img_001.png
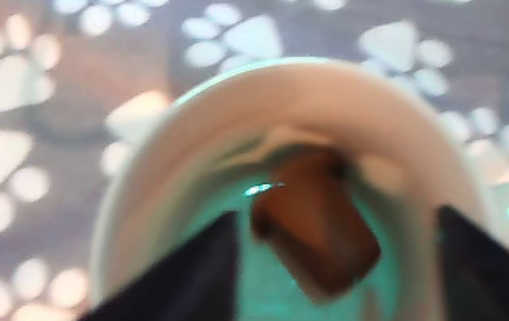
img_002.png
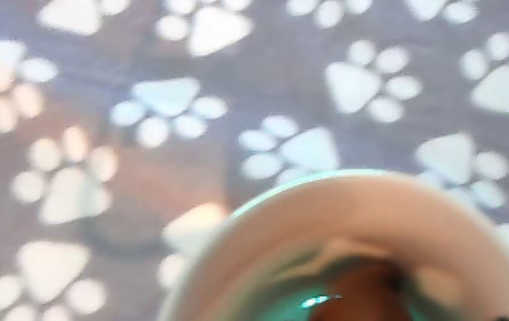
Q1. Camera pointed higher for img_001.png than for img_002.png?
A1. No.

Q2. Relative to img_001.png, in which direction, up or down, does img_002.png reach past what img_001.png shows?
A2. Up.

